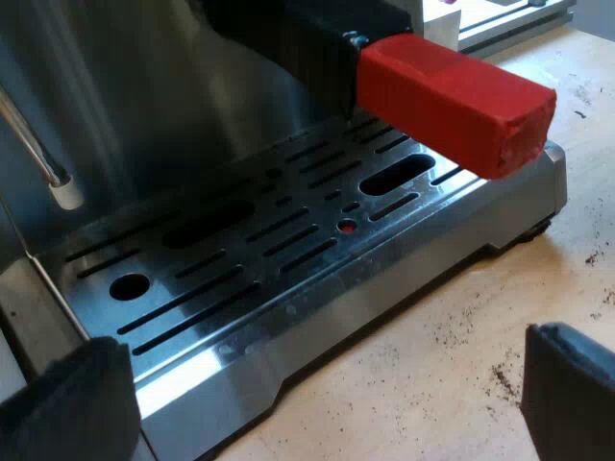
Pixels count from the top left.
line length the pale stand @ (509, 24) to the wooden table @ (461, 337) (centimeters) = 40.4
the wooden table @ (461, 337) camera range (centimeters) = 32.5
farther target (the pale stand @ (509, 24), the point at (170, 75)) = pale stand @ (509, 24)
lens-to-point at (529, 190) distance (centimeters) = 35.2
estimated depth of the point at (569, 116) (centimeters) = 50.6
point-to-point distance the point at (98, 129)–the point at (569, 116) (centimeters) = 39.3
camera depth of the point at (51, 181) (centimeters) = 28.5
